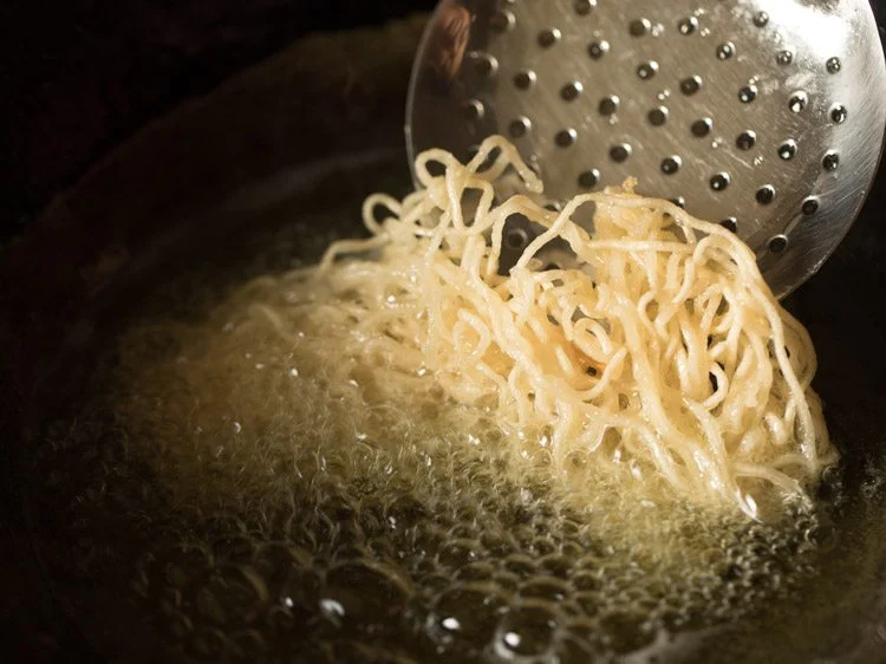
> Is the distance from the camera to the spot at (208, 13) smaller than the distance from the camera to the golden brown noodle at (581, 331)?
Nope.
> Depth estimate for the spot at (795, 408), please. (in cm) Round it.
34 cm.
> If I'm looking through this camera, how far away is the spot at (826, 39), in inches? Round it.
14 in.
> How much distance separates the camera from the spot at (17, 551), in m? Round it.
0.33 m.
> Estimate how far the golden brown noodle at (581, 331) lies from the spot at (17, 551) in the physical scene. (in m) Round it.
0.14 m.
